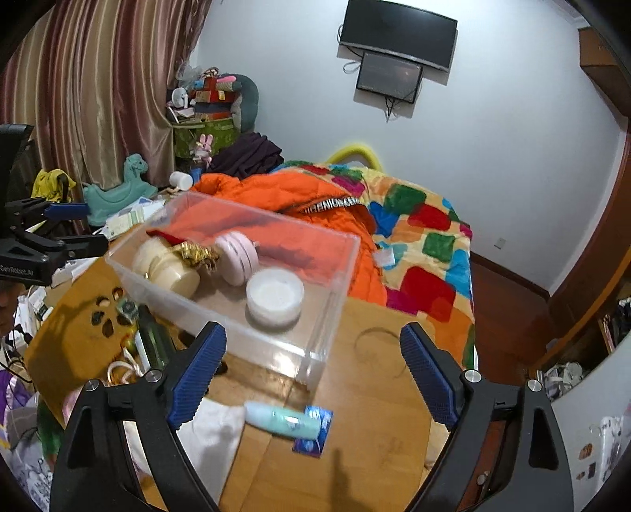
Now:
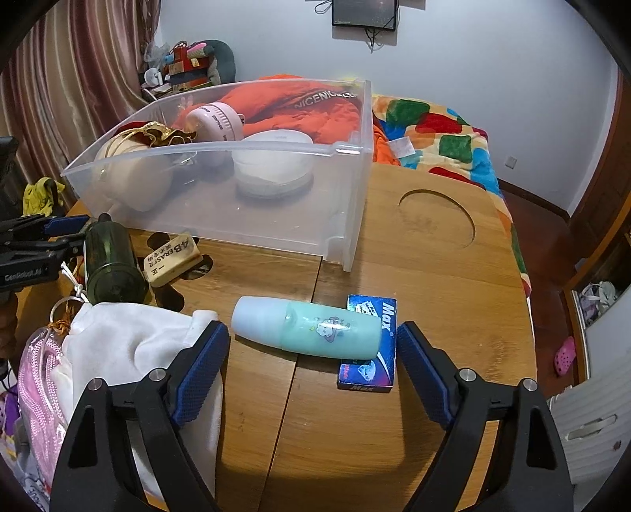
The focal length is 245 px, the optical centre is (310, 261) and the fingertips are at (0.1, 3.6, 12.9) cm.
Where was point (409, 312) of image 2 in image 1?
[341, 418]
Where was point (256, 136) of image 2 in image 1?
[266, 273]
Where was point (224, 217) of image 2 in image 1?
[237, 335]
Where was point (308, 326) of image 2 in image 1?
[283, 421]
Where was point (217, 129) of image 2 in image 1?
[238, 263]
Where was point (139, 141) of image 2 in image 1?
[175, 256]
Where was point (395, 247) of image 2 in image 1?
[343, 375]
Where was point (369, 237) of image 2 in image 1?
[329, 364]
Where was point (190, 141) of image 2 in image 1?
[215, 266]
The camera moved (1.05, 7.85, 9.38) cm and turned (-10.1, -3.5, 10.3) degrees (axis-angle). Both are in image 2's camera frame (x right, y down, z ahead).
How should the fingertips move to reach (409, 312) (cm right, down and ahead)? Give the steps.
Match in image 1: (341, 418)
Lens distortion: too large to triangulate
Depth ≈ 12.8 cm
Right of the camera ≈ 5.6 cm
Down from the camera ≈ 2.9 cm
Offset = (right, down, depth) - fingertips = (5.6, 2.9, 12.8) - (0.1, 3.6, 12.9) = (5.5, -0.7, -0.1) cm
Between the fingers? no
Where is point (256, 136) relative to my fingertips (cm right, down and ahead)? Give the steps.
Match in image 1: (266, 273)
Lens distortion: too large to triangulate
Depth ≈ 18.6 cm
Right of the camera ≈ -4.6 cm
Down from the camera ≈ -10.8 cm
Offset = (right, down, depth) - fingertips = (-4.6, -10.8, 18.6) - (0.1, 3.6, 12.9) = (-4.7, -14.4, 5.7) cm
Between the fingers? no
